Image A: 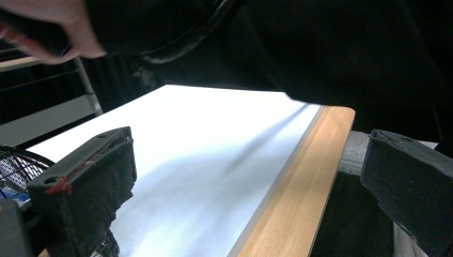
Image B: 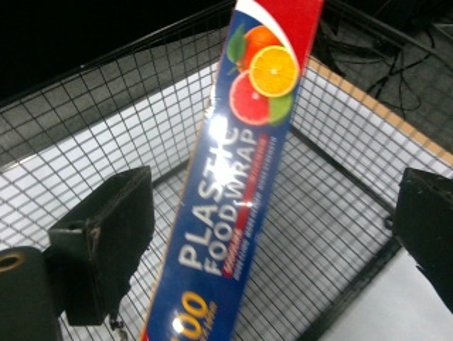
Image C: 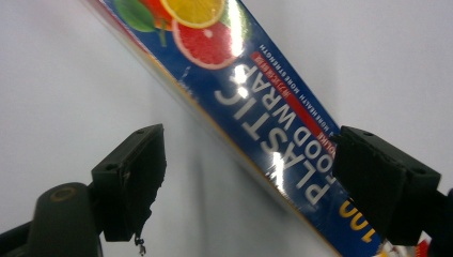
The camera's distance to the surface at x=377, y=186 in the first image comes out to 8.3 centimetres.
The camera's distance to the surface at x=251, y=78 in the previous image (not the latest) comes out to 17.9 centimetres.
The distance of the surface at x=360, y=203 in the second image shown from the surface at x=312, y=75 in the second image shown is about 20.0 centimetres.
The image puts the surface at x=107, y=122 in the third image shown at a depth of 14.9 centimetres.
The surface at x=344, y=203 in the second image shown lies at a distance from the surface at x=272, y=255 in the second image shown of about 9.4 centimetres.
